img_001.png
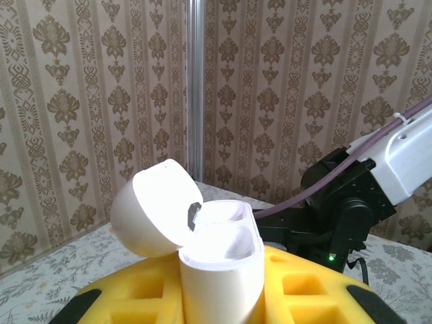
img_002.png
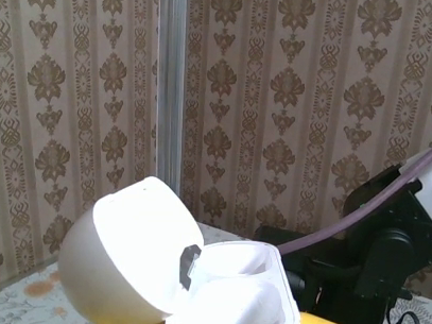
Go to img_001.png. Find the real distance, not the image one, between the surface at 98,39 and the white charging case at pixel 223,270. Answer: 67 cm.
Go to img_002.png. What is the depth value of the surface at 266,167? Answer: 83 cm.
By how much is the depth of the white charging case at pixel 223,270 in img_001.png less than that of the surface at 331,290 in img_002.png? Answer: 28 cm.
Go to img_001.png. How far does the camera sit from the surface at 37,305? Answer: 44 cm.
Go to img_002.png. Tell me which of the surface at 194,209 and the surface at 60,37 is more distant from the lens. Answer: The surface at 194,209.
